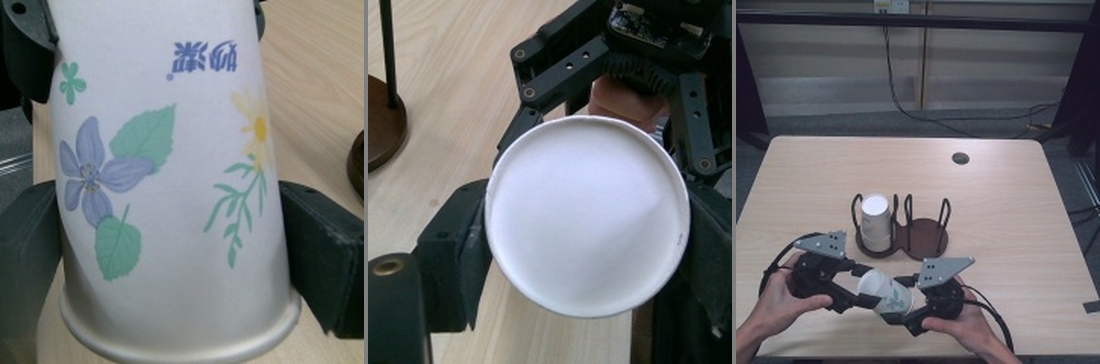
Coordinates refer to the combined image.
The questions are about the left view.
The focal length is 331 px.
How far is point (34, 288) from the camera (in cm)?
6.4
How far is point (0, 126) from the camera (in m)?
1.562
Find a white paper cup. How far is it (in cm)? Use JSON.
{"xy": [175, 175], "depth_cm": 5.7}
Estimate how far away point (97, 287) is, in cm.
6.4
